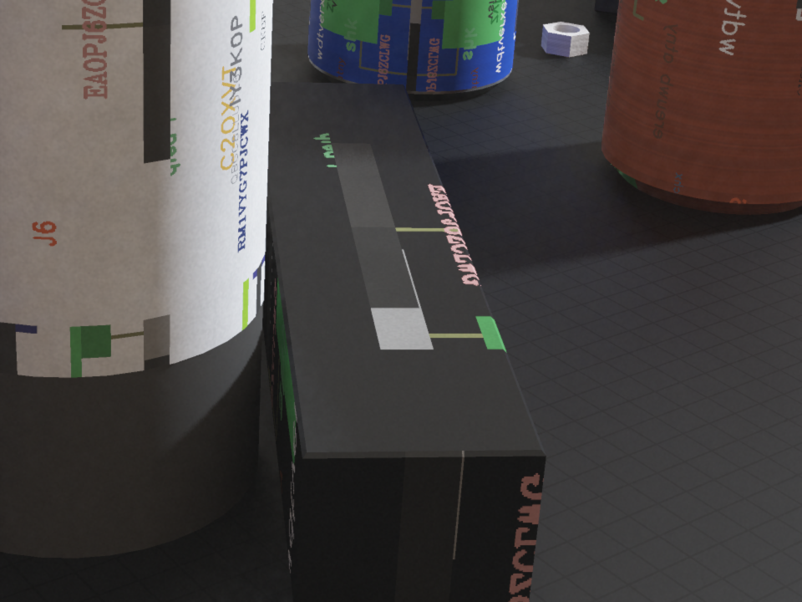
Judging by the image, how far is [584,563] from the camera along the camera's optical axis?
0.33 m

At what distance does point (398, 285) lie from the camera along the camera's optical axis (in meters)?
0.36

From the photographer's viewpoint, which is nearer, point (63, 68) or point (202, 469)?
point (63, 68)

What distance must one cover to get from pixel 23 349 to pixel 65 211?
2.9 centimetres

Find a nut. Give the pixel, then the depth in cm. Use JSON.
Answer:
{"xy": [565, 39], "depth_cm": 62.9}

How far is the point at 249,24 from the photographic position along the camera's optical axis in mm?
300

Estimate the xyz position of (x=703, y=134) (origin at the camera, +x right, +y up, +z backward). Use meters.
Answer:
(0.089, 0.049, -0.487)

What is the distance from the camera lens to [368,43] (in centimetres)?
56.6

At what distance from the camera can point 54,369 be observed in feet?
1.00

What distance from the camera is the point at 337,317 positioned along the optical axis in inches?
13.46

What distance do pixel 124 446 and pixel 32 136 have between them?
64mm

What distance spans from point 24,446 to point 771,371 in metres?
0.19

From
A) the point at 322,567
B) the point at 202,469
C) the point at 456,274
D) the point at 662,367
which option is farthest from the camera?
the point at 662,367

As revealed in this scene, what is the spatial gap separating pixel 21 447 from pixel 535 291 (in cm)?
17.3

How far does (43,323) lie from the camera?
30.0cm

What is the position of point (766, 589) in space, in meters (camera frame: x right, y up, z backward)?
(0.072, -0.057, -0.329)

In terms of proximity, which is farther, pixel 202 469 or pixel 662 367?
pixel 662 367

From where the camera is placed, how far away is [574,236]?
1.574 ft
